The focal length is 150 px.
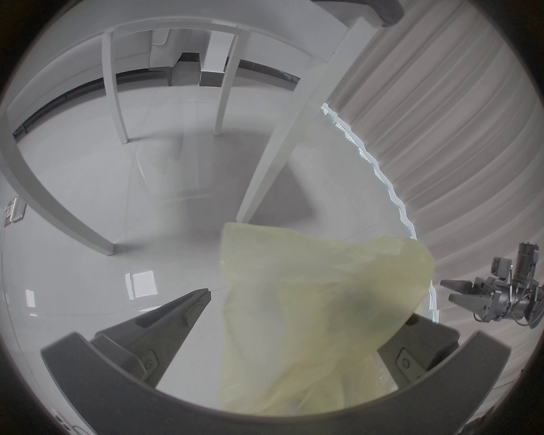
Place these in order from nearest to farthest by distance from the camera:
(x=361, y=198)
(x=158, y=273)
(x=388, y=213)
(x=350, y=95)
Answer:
(x=158, y=273)
(x=361, y=198)
(x=388, y=213)
(x=350, y=95)

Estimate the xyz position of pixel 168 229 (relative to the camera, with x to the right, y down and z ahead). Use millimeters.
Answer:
(-240, 24, 297)

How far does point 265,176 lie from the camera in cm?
21.4

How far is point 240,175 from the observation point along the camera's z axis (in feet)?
1.464

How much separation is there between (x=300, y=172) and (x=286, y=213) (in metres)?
0.221

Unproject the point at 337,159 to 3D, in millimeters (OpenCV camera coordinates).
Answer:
(376, -343, 773)

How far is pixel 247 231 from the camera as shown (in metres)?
0.373

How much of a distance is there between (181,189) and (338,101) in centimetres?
160.0

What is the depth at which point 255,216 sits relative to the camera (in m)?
0.402

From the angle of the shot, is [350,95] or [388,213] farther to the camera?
[350,95]

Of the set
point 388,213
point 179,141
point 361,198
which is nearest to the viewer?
point 179,141

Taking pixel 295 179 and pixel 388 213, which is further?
pixel 388 213

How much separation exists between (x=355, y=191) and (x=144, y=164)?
88.4 centimetres

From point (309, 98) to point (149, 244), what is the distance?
0.385 m

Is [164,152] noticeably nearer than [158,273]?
No

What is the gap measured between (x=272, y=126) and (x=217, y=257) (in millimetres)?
656

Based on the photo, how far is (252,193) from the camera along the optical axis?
259 millimetres

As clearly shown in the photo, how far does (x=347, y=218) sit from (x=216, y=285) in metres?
0.530

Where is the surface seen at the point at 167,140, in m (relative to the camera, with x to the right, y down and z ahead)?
(-0.354, -0.263, 0.391)

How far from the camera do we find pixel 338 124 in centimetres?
117.1

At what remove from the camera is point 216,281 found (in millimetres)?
294

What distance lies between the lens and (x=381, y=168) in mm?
978

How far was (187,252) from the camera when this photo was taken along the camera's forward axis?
295mm
